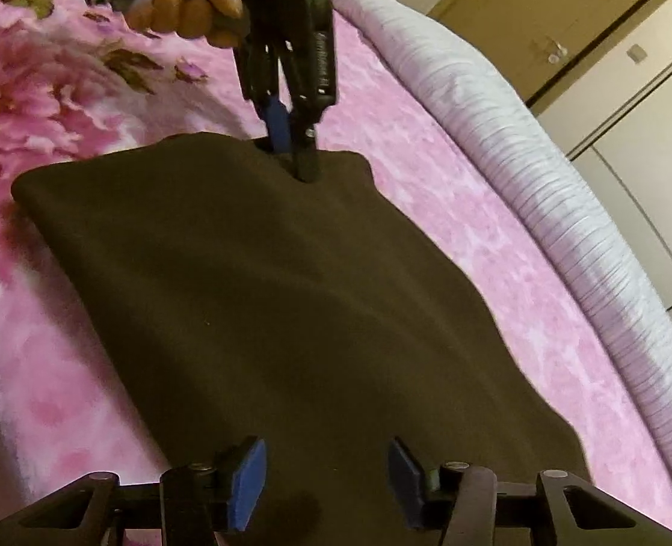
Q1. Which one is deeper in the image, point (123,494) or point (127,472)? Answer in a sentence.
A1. It would be point (127,472).

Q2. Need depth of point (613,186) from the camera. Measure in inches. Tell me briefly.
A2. 83.2 inches.

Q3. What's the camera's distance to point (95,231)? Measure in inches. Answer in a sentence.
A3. It's roughly 7.8 inches from the lens.

